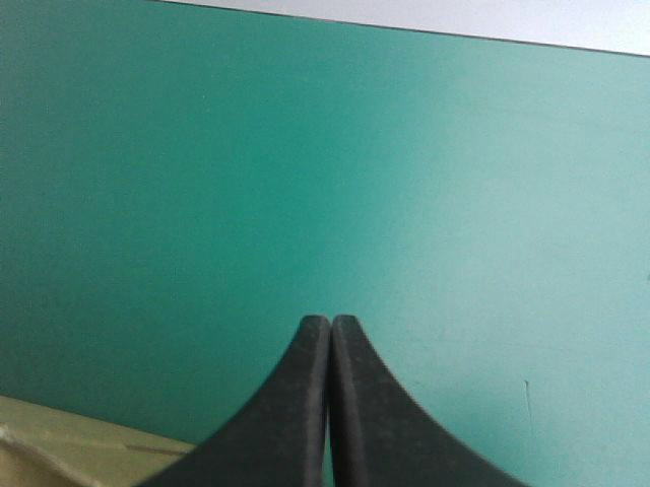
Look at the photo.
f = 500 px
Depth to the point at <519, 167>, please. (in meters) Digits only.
0.320
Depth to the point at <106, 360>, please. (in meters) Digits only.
0.357
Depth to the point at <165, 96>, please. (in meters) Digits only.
0.427
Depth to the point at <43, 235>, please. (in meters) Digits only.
0.414
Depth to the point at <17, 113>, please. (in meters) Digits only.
0.473
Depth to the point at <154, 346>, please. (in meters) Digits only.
0.351
